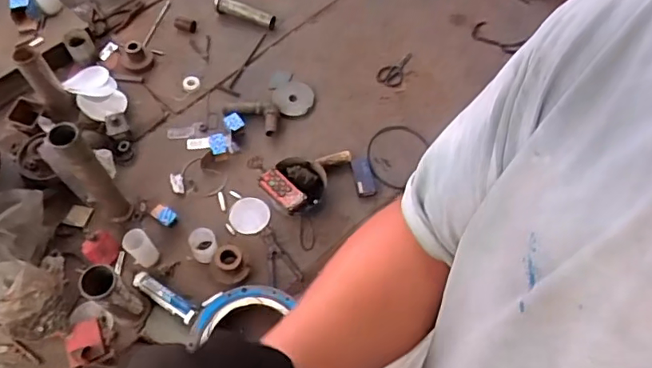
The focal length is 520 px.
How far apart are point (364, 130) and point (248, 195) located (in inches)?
20.94

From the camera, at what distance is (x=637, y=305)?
23.3 centimetres

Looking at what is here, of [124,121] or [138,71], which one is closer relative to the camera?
[124,121]

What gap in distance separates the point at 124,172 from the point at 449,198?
5.956 feet

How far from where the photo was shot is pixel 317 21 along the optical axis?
2.50 meters

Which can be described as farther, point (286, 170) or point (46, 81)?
point (46, 81)

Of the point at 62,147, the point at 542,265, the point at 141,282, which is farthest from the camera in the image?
the point at 141,282

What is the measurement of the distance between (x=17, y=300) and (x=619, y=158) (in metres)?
1.72

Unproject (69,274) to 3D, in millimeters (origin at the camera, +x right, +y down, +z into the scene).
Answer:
(-872, 306, 1776)

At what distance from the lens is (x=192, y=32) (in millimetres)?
2579

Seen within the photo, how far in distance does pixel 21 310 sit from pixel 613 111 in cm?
171.0

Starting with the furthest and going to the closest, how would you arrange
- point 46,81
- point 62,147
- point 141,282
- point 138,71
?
1. point 138,71
2. point 46,81
3. point 141,282
4. point 62,147

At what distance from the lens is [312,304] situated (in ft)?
1.35

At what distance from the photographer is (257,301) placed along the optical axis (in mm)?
1583

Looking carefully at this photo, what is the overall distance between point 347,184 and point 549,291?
5.422ft

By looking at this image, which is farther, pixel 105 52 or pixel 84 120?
pixel 105 52

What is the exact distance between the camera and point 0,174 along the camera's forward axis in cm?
173.9

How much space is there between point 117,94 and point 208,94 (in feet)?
1.27

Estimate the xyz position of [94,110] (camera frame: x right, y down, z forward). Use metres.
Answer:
(-0.951, -0.301, 2.144)

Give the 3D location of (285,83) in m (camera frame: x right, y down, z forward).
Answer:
(-0.177, -0.441, 2.293)

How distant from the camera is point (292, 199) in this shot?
5.737 feet

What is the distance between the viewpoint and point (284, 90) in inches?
88.94

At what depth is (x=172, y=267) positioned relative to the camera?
5.800ft
